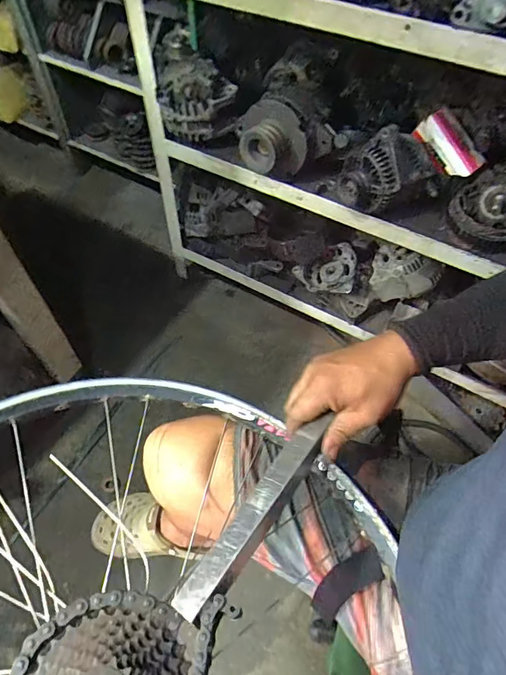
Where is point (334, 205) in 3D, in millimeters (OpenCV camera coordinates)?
(158, -256, 862)

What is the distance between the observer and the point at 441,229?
0.83 metres

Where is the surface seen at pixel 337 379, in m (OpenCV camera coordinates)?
(0.081, 0.040, 0.428)

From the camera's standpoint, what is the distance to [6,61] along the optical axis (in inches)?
61.80

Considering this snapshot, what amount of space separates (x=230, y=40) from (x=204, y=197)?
1.201 feet

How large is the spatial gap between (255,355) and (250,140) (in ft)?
1.77

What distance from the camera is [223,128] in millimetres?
956

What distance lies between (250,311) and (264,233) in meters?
0.26

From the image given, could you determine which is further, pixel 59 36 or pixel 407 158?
pixel 59 36

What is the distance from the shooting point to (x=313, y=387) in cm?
43.3

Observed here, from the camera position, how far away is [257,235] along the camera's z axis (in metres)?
1.11

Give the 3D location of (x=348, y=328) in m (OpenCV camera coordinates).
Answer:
(0.238, -0.021, 1.107)

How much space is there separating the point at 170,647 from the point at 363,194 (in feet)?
2.37

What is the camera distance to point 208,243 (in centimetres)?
120.1

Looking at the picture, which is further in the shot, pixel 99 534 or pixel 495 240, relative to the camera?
pixel 99 534

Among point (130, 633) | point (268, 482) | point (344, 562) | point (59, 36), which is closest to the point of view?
point (130, 633)

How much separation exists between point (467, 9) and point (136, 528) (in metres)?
1.02

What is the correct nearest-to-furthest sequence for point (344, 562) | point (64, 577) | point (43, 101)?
point (344, 562)
point (64, 577)
point (43, 101)

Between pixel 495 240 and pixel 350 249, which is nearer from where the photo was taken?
pixel 495 240

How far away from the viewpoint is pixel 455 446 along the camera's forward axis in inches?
40.81

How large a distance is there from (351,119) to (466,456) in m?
0.82

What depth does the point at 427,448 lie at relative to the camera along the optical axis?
1.05m

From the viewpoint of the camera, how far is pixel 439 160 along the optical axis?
0.82 m
